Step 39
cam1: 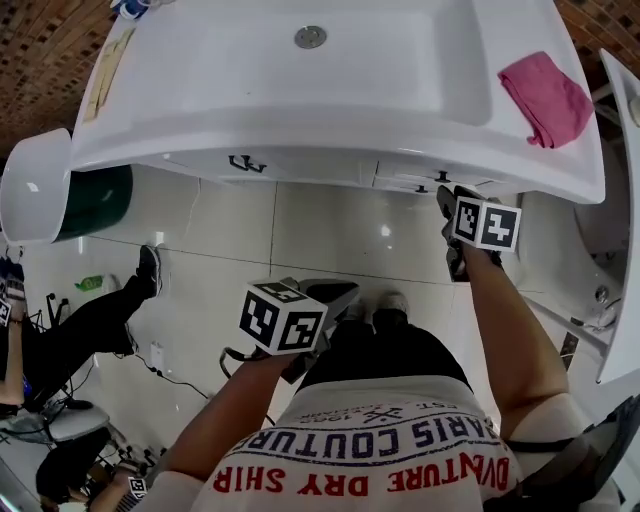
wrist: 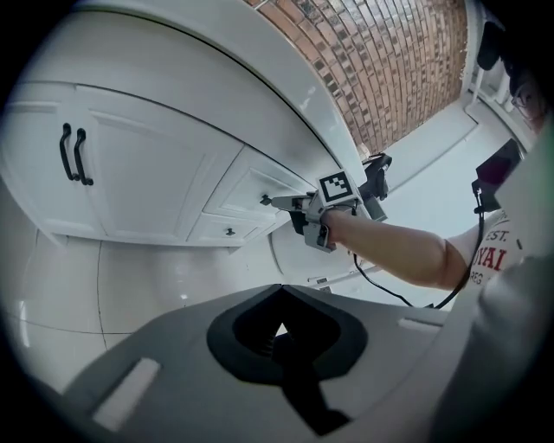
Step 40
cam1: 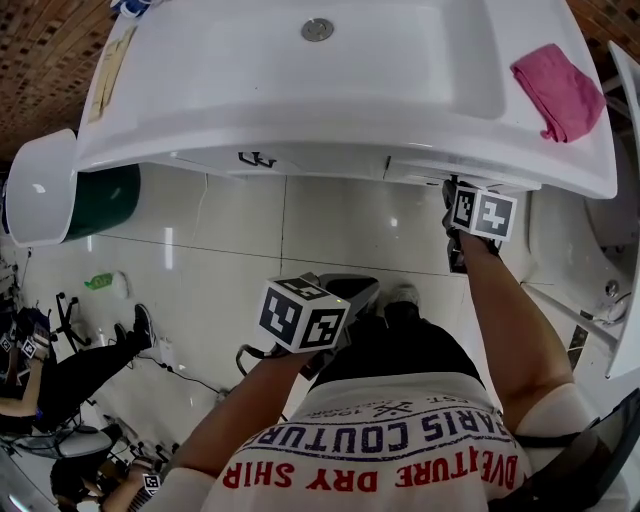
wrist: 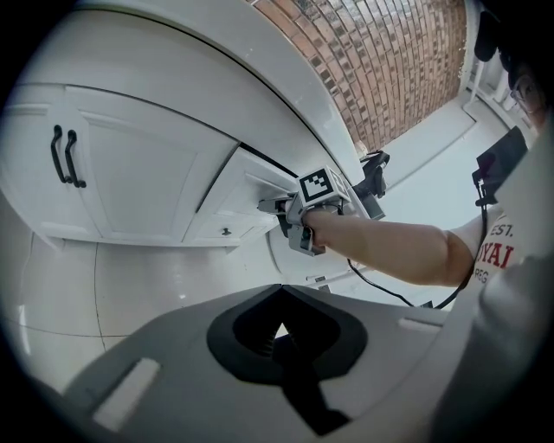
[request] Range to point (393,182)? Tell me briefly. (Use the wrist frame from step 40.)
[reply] Depth: 101.1 cm.
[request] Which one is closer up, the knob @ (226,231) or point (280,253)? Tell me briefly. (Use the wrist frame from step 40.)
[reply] The knob @ (226,231) is closest.
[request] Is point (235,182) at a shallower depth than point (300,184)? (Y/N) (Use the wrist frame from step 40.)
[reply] N
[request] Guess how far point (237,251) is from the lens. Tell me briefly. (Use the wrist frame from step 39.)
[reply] Its depth is about 82.2 cm.
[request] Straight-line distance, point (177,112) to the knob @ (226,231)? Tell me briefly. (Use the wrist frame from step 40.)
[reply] Around 39.7 cm.
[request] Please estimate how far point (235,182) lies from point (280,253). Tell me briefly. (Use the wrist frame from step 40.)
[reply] Best guess: 80.6 cm.
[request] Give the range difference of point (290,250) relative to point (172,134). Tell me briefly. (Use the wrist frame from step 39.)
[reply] Estimated 80.0 cm.
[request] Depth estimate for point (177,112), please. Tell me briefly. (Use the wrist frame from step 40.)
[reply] 12.1 cm, roughly.
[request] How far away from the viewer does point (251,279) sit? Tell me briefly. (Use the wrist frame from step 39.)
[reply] 80.0 cm.
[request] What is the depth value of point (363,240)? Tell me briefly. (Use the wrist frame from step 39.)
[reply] Estimated at 19.7 cm.
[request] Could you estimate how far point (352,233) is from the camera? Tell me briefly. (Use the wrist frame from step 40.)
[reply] About 18.2 cm.
